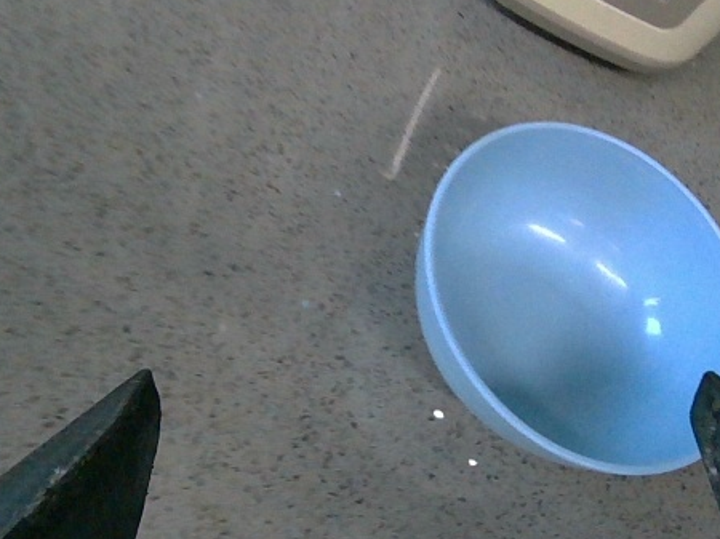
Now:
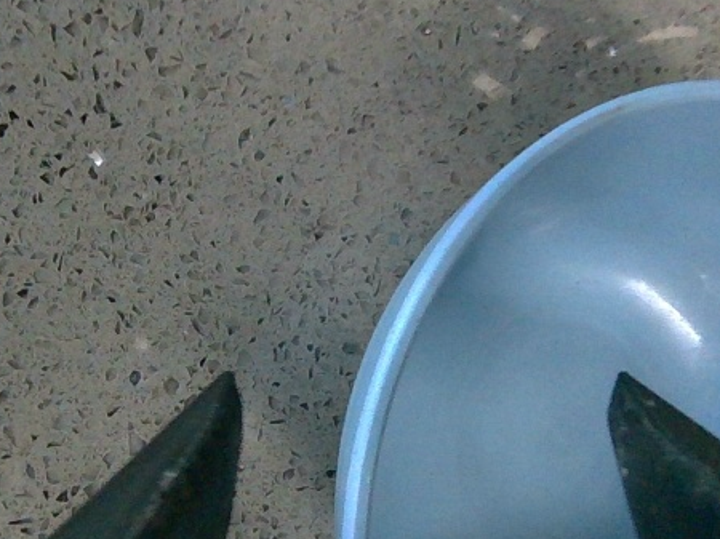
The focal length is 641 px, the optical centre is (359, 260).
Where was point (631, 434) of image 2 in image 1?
on the gripper
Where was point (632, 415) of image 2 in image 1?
on the gripper
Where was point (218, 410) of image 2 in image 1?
on the gripper
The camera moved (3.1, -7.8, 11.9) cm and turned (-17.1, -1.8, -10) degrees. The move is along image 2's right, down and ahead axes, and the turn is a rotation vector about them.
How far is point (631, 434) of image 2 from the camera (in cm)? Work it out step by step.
Match in image 1: it moves with the camera, so can't triangulate
Estimated depth ≈ 9.3 cm
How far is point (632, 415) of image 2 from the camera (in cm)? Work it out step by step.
Match in image 1: it moves with the camera, so can't triangulate
Estimated depth ≈ 9.2 cm
